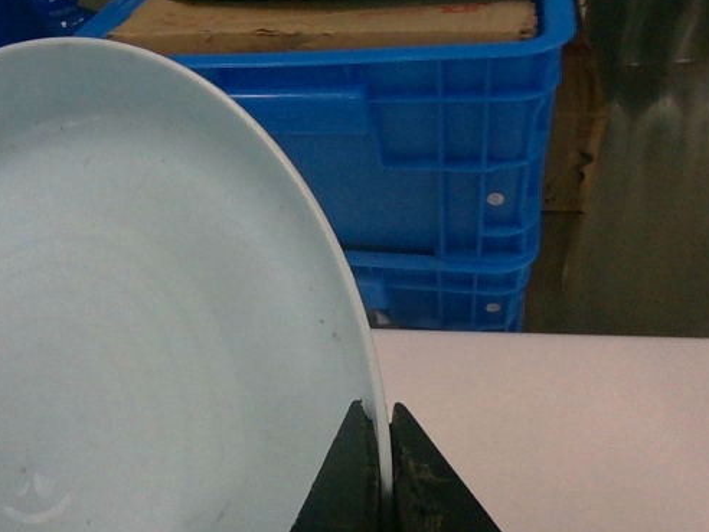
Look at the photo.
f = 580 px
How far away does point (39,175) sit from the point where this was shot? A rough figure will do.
Around 14 centimetres.
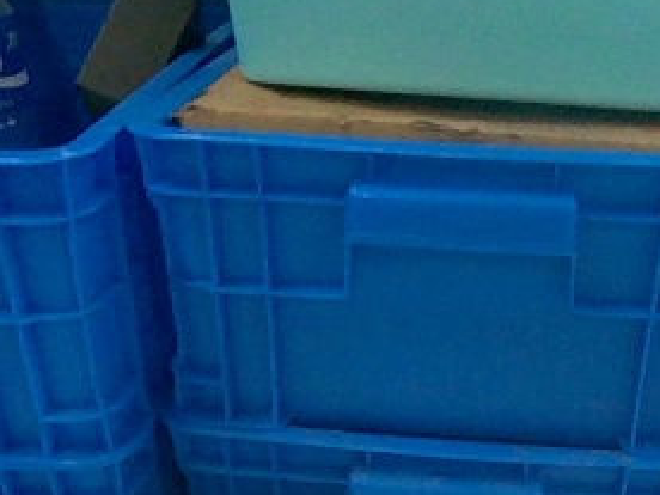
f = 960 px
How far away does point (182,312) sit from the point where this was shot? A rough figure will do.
Around 49 centimetres.
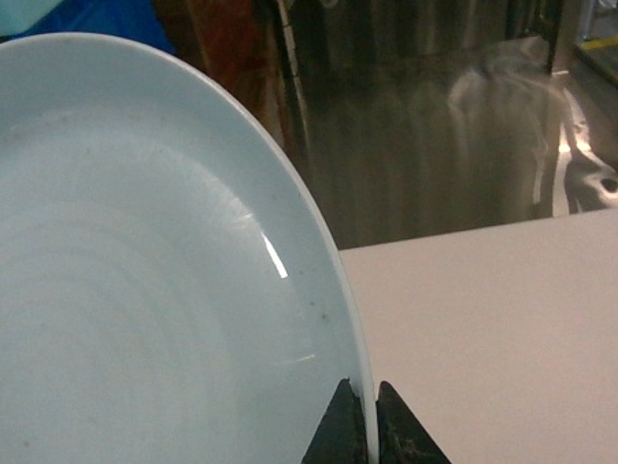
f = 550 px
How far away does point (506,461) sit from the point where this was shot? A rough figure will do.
Around 36 centimetres.
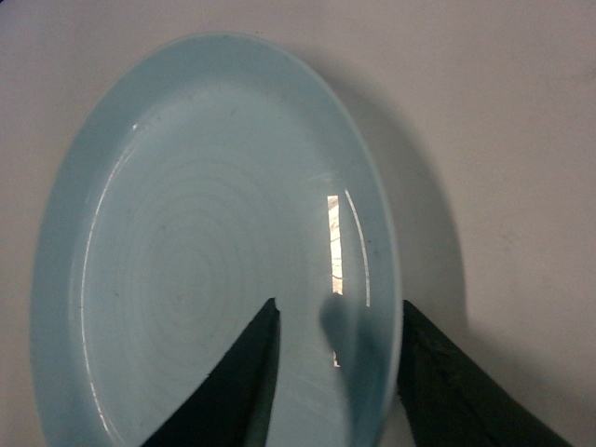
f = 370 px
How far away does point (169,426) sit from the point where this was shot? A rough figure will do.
Around 6 centimetres.
